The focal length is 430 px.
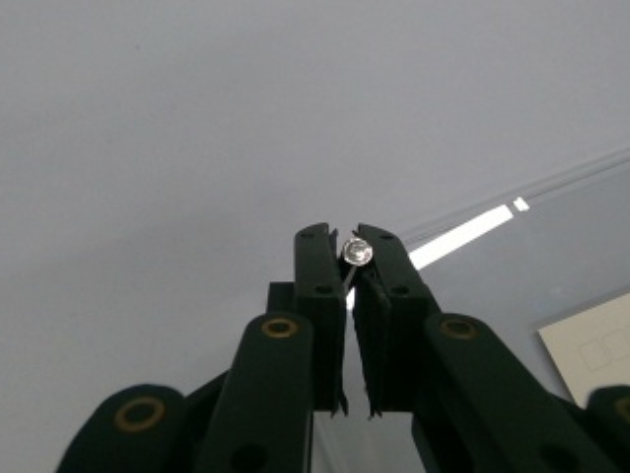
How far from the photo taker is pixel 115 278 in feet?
0.473

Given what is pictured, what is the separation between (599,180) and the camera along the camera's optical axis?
0.592 feet

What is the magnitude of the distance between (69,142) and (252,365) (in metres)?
0.141

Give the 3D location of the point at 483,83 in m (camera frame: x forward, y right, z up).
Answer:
(0.193, 0.075, 0.068)

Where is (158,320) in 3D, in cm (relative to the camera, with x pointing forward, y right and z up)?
(14.1, -5.3, -2.8)

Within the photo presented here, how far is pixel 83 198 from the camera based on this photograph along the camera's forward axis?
15.4cm

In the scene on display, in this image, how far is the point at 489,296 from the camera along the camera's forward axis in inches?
6.15

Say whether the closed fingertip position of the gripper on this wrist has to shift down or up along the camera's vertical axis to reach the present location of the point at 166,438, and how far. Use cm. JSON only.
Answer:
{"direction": "down", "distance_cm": 1.8}

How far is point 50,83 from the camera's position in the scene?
0.170 m

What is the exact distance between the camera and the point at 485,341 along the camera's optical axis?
0.231 feet

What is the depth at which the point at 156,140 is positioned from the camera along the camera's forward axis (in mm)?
165

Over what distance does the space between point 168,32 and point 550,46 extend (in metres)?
0.178

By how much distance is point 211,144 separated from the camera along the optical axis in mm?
167

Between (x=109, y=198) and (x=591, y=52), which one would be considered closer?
(x=109, y=198)

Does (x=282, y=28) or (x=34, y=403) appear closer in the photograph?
(x=34, y=403)

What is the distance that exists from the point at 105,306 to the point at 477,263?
133 mm

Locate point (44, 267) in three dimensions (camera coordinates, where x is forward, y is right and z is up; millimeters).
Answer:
(143, -94, -11)

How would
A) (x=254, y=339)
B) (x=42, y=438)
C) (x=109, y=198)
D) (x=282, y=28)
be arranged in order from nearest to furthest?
(x=254, y=339) < (x=42, y=438) < (x=109, y=198) < (x=282, y=28)

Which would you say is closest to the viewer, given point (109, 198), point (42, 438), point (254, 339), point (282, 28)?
point (254, 339)

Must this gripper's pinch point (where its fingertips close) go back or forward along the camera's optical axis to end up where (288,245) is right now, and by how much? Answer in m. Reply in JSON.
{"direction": "forward", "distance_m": 0.043}

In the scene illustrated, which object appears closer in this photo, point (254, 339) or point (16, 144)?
point (254, 339)

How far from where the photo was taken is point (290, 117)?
176mm

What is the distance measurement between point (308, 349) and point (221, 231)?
95mm

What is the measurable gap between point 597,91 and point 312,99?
13.2cm

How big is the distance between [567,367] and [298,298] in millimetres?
119

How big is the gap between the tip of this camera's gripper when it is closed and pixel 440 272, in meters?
0.060

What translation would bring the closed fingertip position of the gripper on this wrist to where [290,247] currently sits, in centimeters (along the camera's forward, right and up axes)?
(4.2, -1.5, 0.3)
